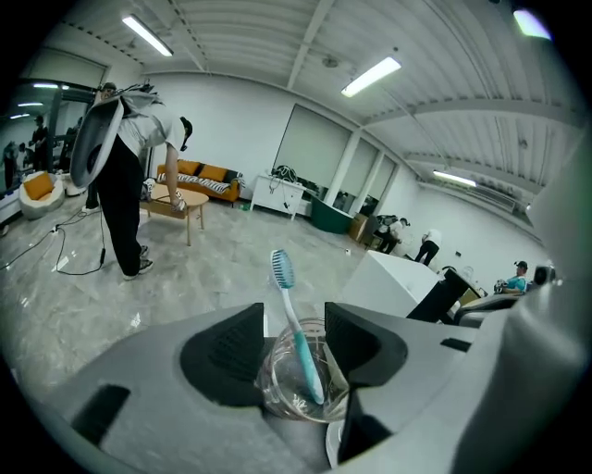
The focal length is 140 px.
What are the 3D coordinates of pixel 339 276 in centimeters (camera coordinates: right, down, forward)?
(57.4, 53.2, 175.5)

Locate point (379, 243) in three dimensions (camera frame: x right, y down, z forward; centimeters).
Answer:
(224.1, 21.6, 339.6)

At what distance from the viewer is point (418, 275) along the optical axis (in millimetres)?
1613

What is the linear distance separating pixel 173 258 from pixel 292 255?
53.18 inches

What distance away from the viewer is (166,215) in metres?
1.117

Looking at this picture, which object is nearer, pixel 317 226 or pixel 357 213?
pixel 317 226

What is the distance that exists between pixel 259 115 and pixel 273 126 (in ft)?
1.274

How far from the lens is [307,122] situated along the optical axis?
270.9 centimetres

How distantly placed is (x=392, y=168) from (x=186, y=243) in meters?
5.140

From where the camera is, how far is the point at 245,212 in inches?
102.34

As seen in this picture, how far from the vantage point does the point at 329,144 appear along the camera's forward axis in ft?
9.955

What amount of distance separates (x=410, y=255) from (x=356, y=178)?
10.512 ft

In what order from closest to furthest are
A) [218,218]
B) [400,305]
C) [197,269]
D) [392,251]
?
[400,305], [197,269], [218,218], [392,251]

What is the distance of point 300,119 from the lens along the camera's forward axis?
8.705 feet

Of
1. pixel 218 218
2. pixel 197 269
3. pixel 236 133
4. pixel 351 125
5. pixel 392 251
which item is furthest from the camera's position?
pixel 392 251

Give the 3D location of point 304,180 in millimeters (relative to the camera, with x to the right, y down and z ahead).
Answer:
(241, -1377, 3381)

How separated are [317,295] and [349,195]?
330.0cm

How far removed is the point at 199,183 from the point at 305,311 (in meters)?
2.672

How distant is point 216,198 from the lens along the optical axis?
2.744 metres

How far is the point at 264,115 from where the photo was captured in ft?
7.960

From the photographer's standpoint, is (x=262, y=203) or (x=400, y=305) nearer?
(x=400, y=305)

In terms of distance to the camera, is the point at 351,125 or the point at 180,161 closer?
the point at 180,161

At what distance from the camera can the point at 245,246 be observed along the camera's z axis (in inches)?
64.90
